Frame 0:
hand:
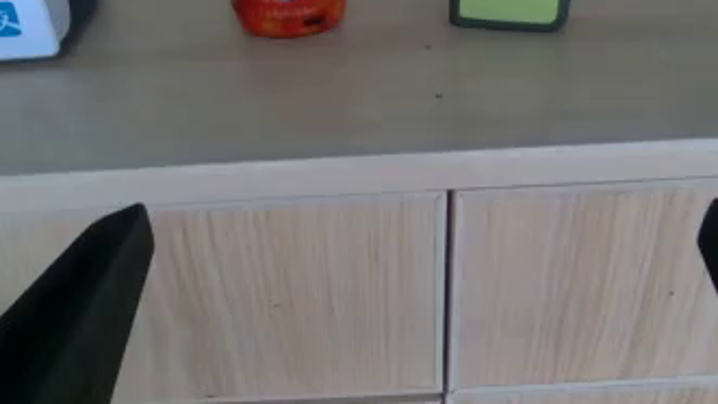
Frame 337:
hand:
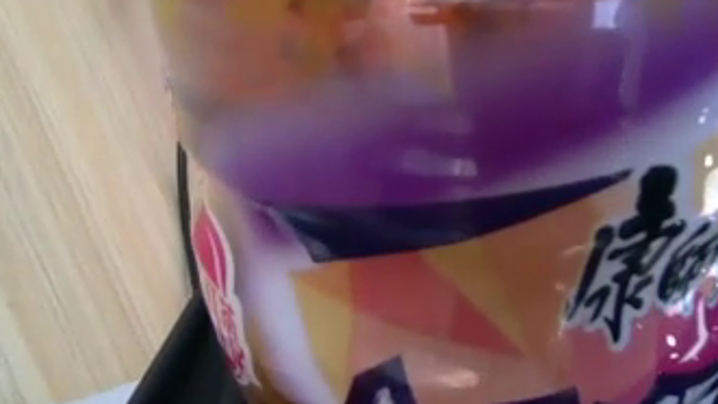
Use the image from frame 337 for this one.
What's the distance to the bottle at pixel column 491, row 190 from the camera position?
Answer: That's 5.6 cm.
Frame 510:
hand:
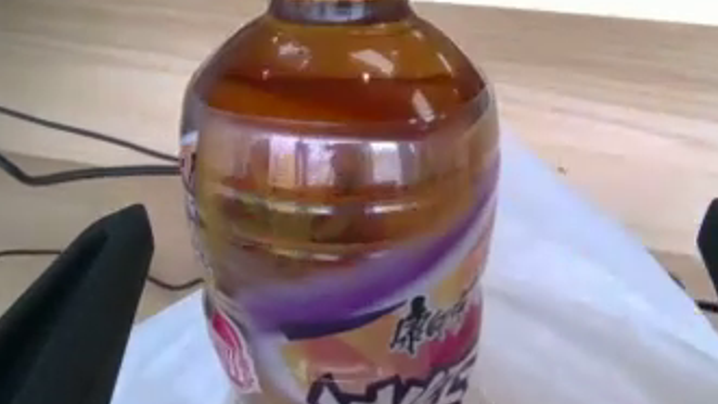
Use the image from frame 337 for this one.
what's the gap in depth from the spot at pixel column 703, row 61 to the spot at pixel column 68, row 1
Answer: by 24.0 cm
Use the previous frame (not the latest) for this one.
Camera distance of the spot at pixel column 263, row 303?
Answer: Its depth is about 6.7 cm.
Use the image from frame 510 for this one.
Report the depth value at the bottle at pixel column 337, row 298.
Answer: Roughly 11.6 cm from the viewpoint.
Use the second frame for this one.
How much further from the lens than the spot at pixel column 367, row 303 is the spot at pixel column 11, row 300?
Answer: I'd say 13.2 cm.
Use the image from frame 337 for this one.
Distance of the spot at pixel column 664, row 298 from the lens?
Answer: It's about 6.3 cm away.
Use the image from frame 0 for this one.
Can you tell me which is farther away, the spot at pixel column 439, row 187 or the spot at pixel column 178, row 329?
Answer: Probably the spot at pixel column 178, row 329.
